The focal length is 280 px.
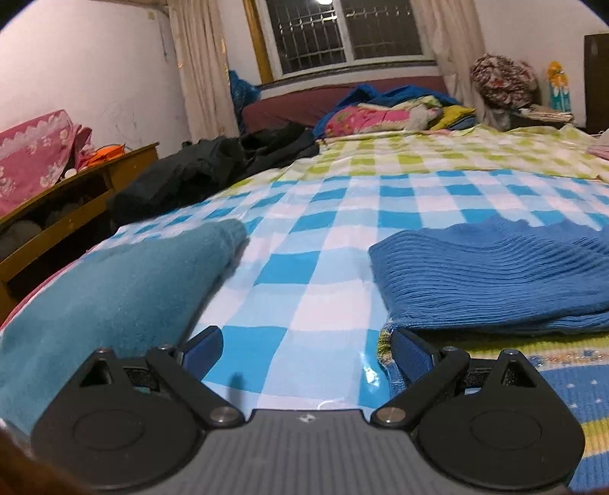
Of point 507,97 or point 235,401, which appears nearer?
point 235,401

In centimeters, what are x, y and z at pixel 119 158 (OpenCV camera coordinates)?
(-82.6, -46.7, 97.3)

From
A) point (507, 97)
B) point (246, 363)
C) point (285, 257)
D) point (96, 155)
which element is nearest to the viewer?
point (246, 363)

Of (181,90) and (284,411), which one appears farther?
(181,90)

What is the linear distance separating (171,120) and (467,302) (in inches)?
92.25

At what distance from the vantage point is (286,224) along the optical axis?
0.372 m

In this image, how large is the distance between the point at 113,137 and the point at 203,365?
1904 millimetres

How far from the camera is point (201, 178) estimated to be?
64.3cm

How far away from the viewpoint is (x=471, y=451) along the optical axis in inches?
1.62

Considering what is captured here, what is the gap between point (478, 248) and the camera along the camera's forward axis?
0.193 metres

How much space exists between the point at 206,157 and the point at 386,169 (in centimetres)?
43.2

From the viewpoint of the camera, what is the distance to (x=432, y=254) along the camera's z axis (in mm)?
195

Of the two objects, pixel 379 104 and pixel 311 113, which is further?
pixel 311 113

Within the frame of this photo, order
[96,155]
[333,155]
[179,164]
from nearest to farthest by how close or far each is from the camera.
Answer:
[179,164] < [333,155] < [96,155]

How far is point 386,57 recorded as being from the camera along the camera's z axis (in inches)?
62.76

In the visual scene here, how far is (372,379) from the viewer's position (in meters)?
0.142

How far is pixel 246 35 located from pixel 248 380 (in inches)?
96.87

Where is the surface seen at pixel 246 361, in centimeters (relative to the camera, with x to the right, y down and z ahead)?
(-3.9, 6.1, 17.0)

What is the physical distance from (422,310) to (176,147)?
90.87 inches

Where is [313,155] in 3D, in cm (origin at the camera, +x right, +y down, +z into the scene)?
(1.6, -33.1, 81.0)

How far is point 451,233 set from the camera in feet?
0.792

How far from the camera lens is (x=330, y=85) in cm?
167.1

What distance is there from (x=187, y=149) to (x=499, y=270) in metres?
0.758
